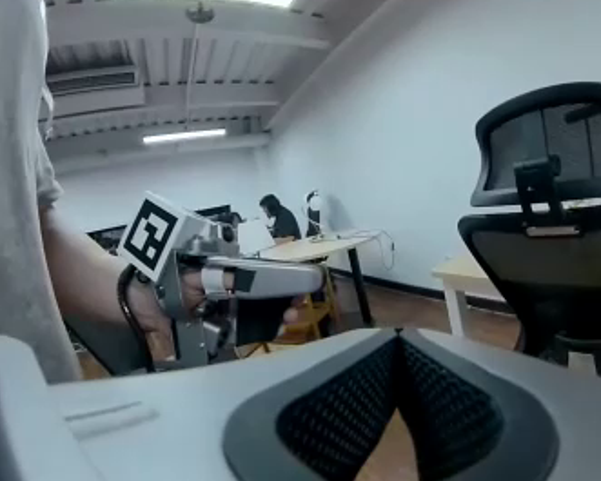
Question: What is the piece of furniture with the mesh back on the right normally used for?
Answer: It is normally used for sitting on, usually at a desk.

Question: Tell me the distance from the viewpoint to the chair at 589,258.
Answer: 0.30 metres

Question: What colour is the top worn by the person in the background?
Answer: The person in the background is wearing a black top.

Question: Tell me the distance from the viewpoint to the point at 385,113.
Answer: 2.13 metres

Question: What is the direct line distance between the point at 594,207 and the chair at 589,258?
Answer: 0.12 metres

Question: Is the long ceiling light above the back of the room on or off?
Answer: Switched on

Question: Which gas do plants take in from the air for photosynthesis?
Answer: Carbon dioxide

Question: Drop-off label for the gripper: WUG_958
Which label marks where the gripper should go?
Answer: WUG_958

